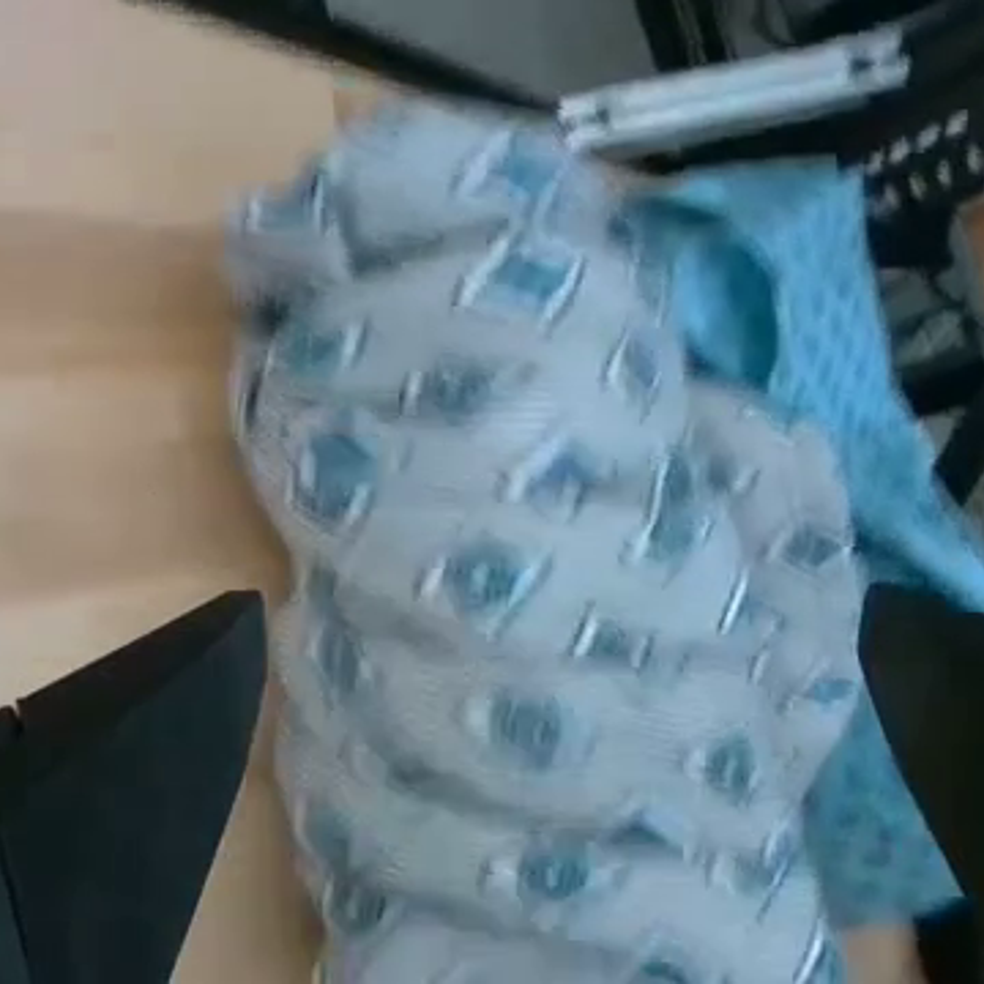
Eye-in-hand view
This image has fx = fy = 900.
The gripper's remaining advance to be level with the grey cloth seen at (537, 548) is 4.8 centimeters.
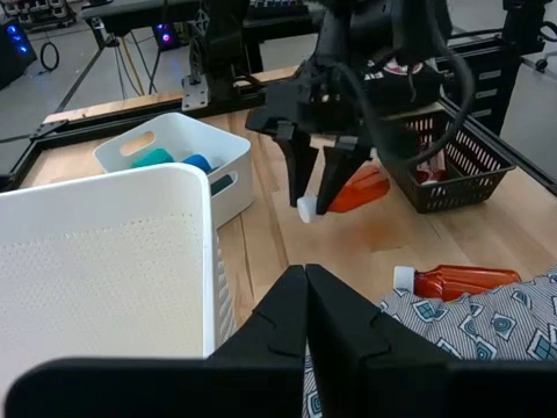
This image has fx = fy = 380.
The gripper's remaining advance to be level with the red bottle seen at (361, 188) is 31.7 centimeters.
